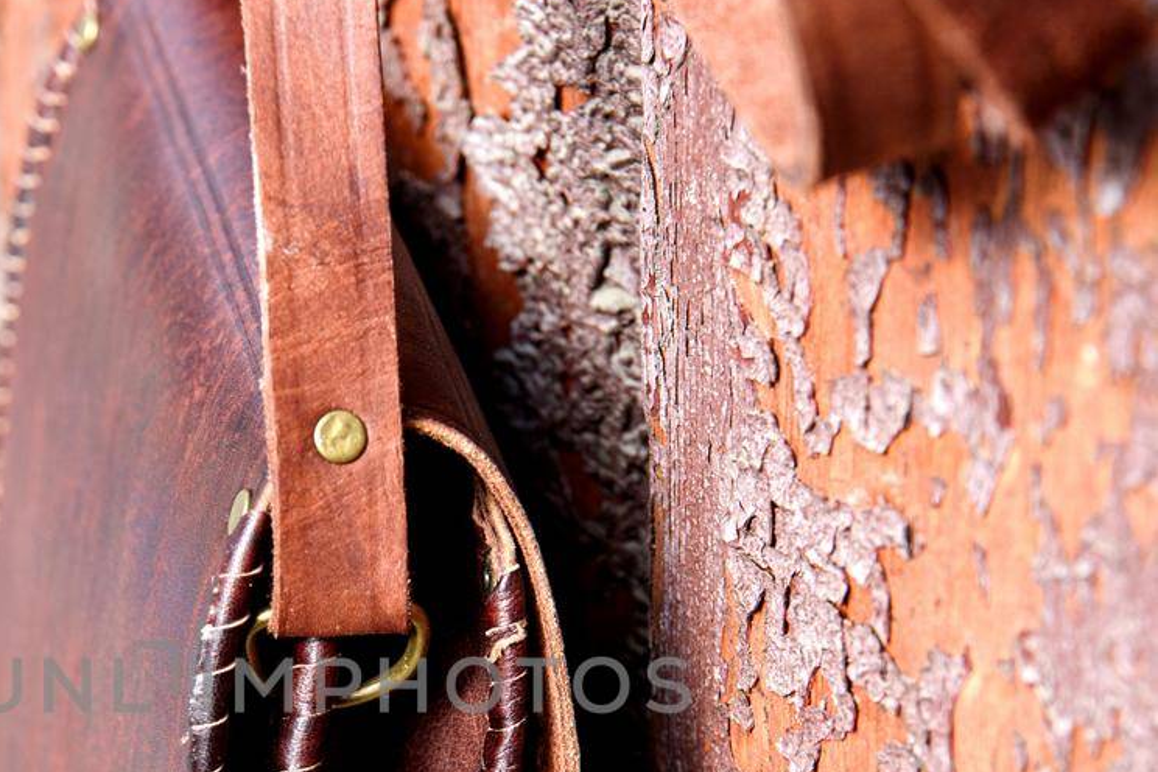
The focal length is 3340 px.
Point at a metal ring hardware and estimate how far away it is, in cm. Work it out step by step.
Pixel: (368, 684)
Opposite edges: (248, 652), (422, 659)
Size in the image = √((422 − 248)² + (659 − 652)²) = 174 px
Real size ≈ 2.4 cm
Depth = focal length × real size ÷ size in the image = 3340 × 2.4 ÷ 174 = 46.1 cm
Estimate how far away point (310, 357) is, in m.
0.454
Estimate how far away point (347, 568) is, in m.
0.456
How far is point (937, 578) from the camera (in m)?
0.446
